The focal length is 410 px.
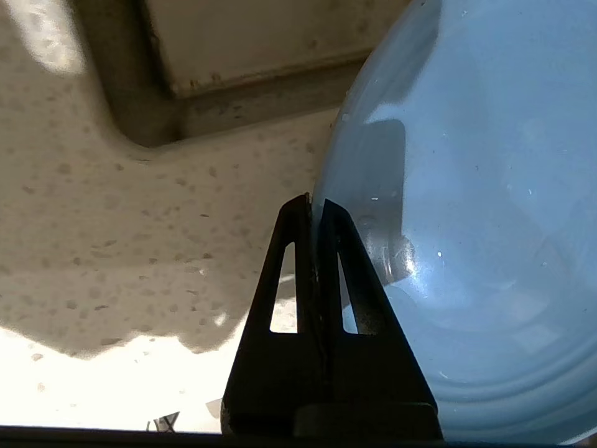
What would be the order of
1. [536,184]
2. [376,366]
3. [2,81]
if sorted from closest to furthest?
[376,366], [2,81], [536,184]

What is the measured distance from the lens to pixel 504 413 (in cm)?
18.3

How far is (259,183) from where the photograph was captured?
146 mm

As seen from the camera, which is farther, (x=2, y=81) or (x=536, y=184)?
(x=536, y=184)

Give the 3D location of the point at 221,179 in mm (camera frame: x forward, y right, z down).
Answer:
(142, -27, -16)

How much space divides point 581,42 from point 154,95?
0.469 ft

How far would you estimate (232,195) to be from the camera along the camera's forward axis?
144mm

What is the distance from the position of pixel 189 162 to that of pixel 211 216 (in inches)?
0.80

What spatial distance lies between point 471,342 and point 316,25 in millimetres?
140

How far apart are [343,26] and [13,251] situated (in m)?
0.135

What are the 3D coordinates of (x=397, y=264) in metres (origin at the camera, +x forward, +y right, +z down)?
(0.152, 0.036, 0.015)

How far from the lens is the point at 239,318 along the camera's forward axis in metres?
0.157

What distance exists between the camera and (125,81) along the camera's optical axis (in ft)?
0.415

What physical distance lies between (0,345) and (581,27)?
0.222m

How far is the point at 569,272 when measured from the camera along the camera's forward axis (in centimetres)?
18.1

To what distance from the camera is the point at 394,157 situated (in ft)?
0.446

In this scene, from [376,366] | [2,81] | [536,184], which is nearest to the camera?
[376,366]

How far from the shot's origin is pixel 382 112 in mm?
126

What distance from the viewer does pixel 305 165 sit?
150mm

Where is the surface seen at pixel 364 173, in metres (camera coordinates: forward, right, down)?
(0.133, 0.021, -0.016)

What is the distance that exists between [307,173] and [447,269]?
66 mm

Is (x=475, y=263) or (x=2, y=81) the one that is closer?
(x=2, y=81)
